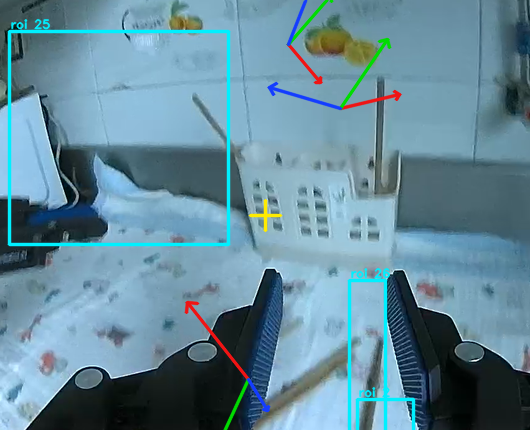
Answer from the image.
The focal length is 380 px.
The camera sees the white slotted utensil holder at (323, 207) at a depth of 44.4cm.
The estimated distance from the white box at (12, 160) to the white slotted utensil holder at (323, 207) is 58.7cm.
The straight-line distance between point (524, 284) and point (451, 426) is 42.6cm.
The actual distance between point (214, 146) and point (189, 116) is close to 6.7cm.
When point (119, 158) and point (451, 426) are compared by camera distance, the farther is point (119, 158).
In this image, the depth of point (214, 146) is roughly 61.9cm.
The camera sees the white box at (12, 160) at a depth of 61.2cm.
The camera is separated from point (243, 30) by 50.3cm.
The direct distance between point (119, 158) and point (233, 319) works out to 67.9cm.
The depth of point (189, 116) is 61.3cm.
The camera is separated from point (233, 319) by 9.9cm.
